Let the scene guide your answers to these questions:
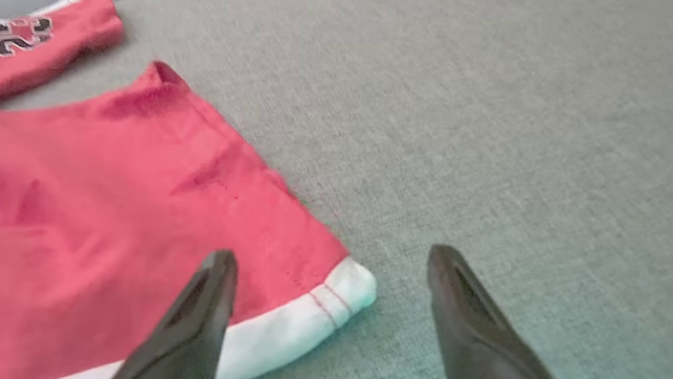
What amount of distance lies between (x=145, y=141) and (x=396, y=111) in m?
0.099

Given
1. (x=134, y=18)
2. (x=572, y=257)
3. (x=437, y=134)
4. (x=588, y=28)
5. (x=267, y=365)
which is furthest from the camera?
(x=134, y=18)

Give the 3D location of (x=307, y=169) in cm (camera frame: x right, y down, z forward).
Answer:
(-1.1, -0.7, 17.3)

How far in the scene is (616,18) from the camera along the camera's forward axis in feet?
0.791

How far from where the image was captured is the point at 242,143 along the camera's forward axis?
0.168 m

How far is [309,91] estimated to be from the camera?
0.210m

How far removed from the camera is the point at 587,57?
21.4cm

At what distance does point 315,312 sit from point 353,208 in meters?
0.046

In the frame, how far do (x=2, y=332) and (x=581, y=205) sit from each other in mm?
172

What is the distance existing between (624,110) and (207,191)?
0.524ft

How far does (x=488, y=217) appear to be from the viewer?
152 millimetres

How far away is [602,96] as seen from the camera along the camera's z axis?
19.3 cm

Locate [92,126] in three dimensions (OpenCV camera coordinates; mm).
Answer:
(-98, -25, 188)

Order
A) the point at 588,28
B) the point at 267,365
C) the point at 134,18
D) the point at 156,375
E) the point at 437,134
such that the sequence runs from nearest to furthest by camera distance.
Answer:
1. the point at 156,375
2. the point at 267,365
3. the point at 437,134
4. the point at 588,28
5. the point at 134,18

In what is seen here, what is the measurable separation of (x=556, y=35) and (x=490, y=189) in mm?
114

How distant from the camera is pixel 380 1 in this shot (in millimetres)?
275

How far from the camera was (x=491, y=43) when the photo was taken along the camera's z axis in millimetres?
229

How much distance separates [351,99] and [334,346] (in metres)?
0.112

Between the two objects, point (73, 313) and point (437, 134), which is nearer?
point (73, 313)

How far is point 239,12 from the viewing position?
28.4 cm

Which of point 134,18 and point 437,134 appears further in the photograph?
point 134,18

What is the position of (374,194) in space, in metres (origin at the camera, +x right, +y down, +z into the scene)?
(0.013, 0.002, 0.162)

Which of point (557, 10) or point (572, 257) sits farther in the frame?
point (557, 10)
